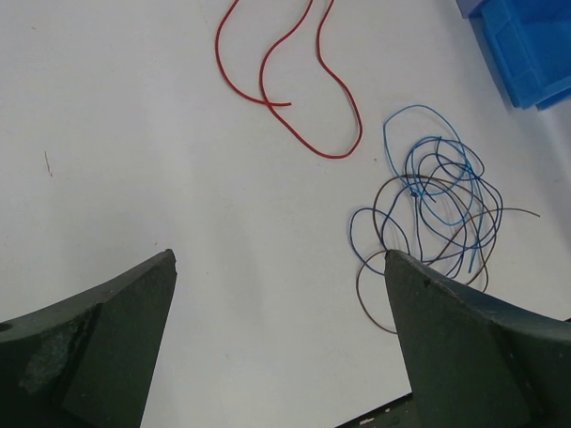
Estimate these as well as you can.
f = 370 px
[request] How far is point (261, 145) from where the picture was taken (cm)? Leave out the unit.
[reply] 39.2
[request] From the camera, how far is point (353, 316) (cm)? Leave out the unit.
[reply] 37.5
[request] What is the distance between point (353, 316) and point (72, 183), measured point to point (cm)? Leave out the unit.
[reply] 30.1
